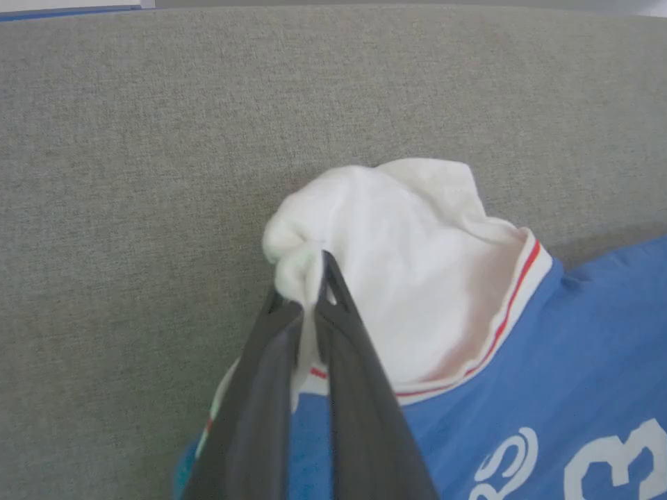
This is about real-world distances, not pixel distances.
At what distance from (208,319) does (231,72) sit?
11.6 centimetres

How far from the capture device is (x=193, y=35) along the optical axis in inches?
5.99

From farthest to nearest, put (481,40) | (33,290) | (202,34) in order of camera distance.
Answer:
(481,40) > (202,34) > (33,290)

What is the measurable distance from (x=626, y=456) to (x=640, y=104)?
8.64 inches

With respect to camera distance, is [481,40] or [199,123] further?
[481,40]

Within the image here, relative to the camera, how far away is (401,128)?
0.175 metres

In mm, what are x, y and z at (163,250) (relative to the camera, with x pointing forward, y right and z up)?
(140, -74, 0)

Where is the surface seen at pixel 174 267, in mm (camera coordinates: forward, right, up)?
(141, -69, -7)

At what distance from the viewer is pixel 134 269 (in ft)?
0.446

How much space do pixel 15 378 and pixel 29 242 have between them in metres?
0.056

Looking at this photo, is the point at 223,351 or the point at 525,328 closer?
the point at 223,351

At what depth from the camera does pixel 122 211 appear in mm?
136

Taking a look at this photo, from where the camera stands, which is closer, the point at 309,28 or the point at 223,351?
the point at 223,351

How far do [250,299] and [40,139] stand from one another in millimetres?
114

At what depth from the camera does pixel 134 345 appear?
135 millimetres

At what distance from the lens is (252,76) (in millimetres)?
157

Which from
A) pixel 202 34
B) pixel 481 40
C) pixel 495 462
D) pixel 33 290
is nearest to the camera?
pixel 33 290

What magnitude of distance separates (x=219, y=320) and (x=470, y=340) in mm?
105

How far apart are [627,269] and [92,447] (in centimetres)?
28.6

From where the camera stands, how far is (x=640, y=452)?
0.713 feet

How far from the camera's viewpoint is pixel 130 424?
134mm

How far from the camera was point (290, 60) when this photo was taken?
163 millimetres

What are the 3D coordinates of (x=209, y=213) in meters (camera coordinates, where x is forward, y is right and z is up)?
(0.146, -0.055, 0.017)
